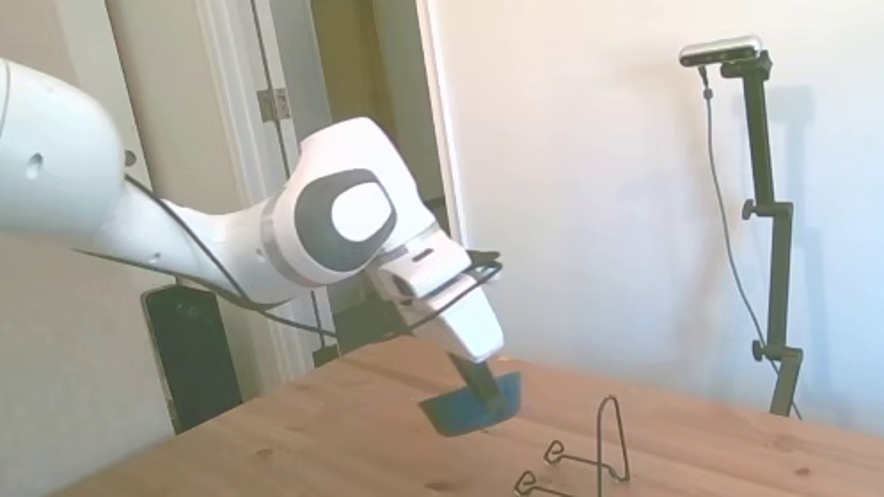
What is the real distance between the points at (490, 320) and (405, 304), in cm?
10.6
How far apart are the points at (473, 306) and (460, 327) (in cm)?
2.3
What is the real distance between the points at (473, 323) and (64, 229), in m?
0.330
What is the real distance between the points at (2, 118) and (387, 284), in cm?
34.3
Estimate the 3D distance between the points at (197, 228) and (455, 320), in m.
0.244
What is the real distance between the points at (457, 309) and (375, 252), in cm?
9.0
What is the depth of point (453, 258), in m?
0.647
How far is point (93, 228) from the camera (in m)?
0.473
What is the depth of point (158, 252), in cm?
58.5
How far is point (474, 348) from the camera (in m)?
0.641
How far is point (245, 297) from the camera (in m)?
0.652
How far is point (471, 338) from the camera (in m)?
0.640
